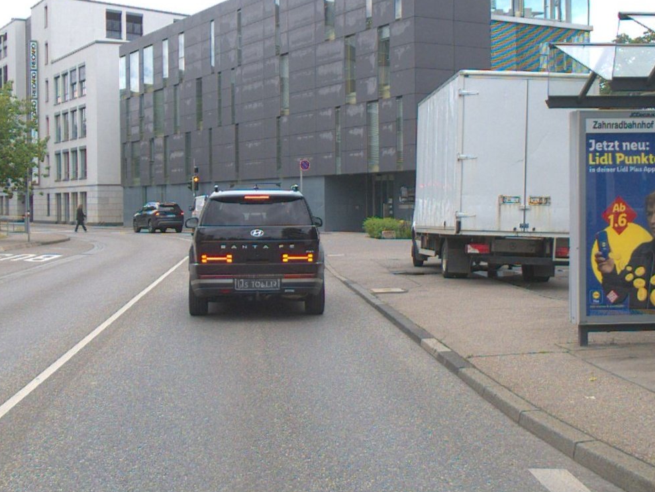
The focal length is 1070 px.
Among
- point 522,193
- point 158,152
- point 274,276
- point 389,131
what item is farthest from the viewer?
point 158,152

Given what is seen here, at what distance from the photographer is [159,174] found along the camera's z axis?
2964 inches

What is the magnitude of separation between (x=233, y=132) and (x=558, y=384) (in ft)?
185

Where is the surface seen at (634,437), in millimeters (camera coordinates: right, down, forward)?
(1906, 1133, 6830)

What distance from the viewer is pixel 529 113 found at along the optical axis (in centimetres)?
1801

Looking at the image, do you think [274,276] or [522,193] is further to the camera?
[522,193]

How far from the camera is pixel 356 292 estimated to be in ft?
59.2

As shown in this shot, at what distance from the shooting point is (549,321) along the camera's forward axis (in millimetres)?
12638

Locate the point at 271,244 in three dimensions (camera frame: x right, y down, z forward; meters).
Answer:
(-0.71, -0.02, 13.69)

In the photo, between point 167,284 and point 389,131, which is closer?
point 167,284

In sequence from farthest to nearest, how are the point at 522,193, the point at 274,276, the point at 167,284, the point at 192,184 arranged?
the point at 192,184
the point at 167,284
the point at 522,193
the point at 274,276

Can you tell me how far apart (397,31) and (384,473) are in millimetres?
43386

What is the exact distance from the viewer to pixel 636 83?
910 centimetres

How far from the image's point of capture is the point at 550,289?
18.2 meters

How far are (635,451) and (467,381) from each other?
2.98 meters

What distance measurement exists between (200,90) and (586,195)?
5990cm

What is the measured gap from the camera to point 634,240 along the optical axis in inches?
422

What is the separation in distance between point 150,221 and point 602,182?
165 ft

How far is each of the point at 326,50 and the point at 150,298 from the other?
37939 mm

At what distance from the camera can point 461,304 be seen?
14.9m

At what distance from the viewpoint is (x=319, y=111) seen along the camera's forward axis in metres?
54.7

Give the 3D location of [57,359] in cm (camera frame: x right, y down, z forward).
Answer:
(-272, 109, 1068)

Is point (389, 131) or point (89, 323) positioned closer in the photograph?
point (89, 323)
